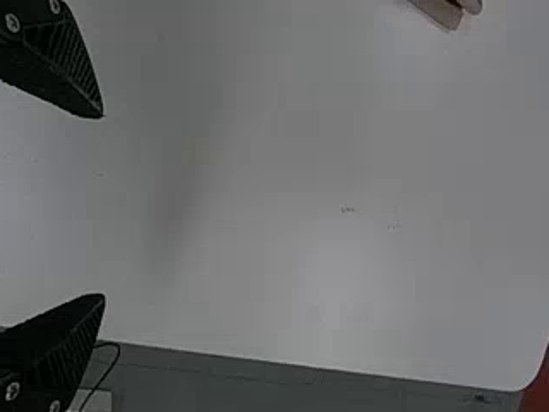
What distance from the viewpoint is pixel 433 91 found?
1.118 ft

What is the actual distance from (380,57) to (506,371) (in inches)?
14.75

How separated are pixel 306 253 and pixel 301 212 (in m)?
0.035

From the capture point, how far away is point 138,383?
1.066 metres

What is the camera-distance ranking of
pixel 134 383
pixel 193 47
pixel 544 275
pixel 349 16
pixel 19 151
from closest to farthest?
pixel 19 151 → pixel 193 47 → pixel 349 16 → pixel 544 275 → pixel 134 383

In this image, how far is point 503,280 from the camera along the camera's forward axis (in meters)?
0.412

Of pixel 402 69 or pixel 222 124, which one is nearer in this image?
pixel 222 124

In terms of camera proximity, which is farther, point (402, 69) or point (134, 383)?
point (134, 383)

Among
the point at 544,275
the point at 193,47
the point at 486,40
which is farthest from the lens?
the point at 544,275

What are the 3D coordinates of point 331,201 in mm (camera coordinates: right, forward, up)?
(47, 313, 4)

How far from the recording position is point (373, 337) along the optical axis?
1.146 ft

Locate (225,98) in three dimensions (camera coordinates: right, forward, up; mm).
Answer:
(-36, 266, 77)

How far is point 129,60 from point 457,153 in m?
0.298

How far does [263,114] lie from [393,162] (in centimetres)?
12.9

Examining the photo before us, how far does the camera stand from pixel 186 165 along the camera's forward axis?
26.1 centimetres

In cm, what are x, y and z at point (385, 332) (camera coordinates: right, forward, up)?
(10.3, 35.5, -11.8)

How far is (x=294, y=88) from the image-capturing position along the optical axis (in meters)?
0.287

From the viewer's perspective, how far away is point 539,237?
1.401 ft

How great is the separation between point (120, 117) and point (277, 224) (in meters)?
0.138

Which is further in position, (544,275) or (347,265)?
(544,275)

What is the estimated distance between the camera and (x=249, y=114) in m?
0.275

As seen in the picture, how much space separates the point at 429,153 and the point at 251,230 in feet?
0.600

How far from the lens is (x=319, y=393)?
1327 millimetres
